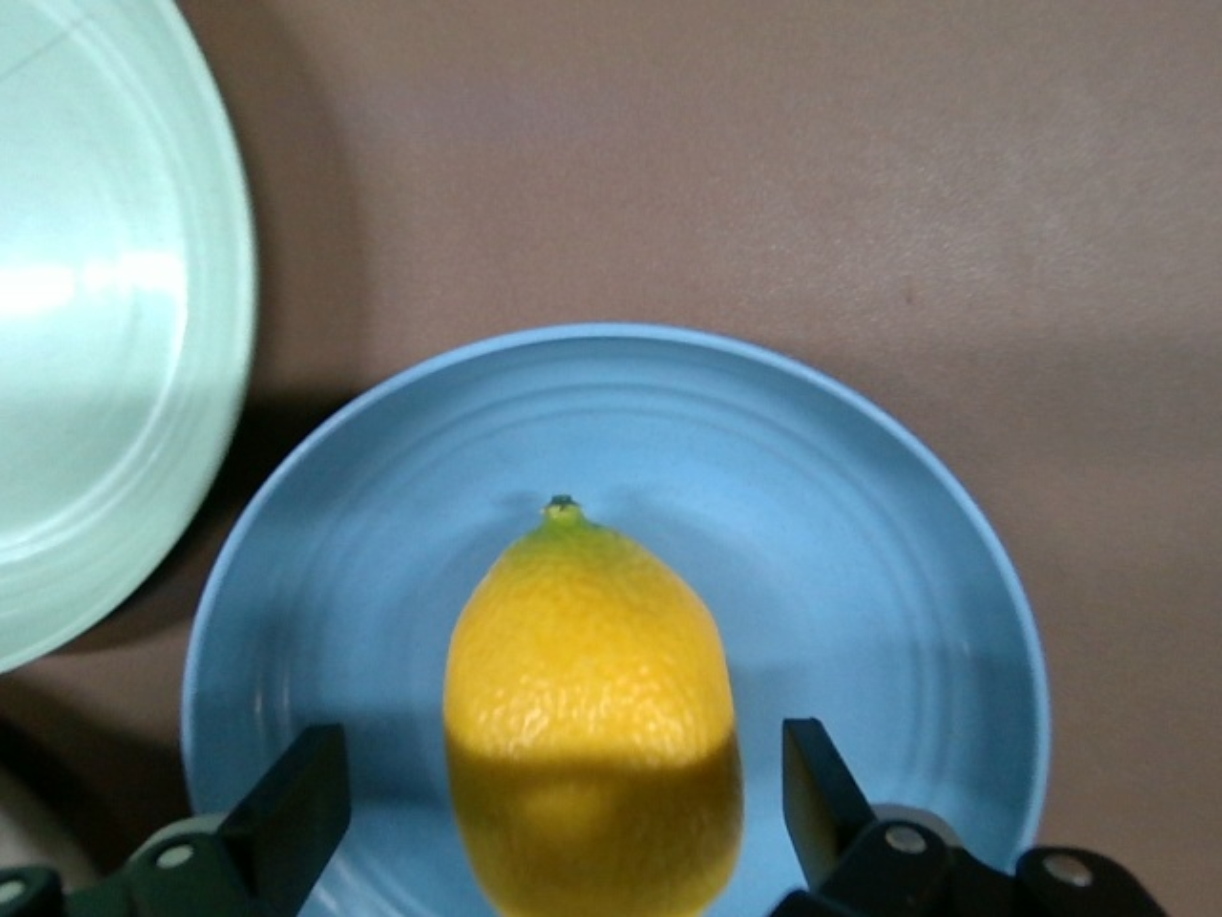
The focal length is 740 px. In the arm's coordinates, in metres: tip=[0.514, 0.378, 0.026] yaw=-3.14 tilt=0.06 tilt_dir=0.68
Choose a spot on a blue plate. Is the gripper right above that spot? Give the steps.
Blue plate: pixel (860, 574)
Where the gripper would land: (566, 730)
Gap right in the image ≈ 0.068 m
Gap up in the image ≈ 0.030 m
Image right, in the arm's axes = (cos(yaw), sin(yaw)) = (cos(-3.14), sin(-3.14)) = (-1.000, -0.002)
Image up, in the arm's axes = (-sin(yaw), cos(yaw)) = (0.002, -1.000)
Move = gap right · image right + gap up · image up = 0.068 · (-1.000, -0.002) + 0.030 · (0.002, -1.000) = (-0.068, -0.030) m
Target = tip + move = (0.514, 0.378) + (-0.068, -0.030) = (0.446, 0.348) m
Length of the move = √((-0.068)² + (-0.030)²) = 0.074 m
Lined up (within 0.02 m)? 0.074 ≥ 0.02, so no
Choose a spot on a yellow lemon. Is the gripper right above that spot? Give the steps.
Yellow lemon: pixel (589, 717)
Where the gripper would land: (566, 730)
Gap right in the image ≈ 0.007 m
Gap up in the image ≈ 0.020 m
Image right, in the arm's axes = (cos(yaw), sin(yaw)) = (cos(-3.14), sin(-3.14)) = (-1.000, -0.002)
Image up, in the arm's axes = (-sin(yaw), cos(yaw)) = (0.002, -1.000)
Move = gap right · image right + gap up · image up = 0.007 · (-1.000, -0.002) + 0.020 · (0.002, -1.000) = (-0.007, -0.020) m
Target = tip + move = (0.514, 0.378) + (-0.007, -0.020) = (0.507, 0.358) m
Length of the move = √((-0.007)² + (-0.020)²) = 0.021 m
Lined up (within 0.02 m)? 0.021 ≥ 0.02, so no
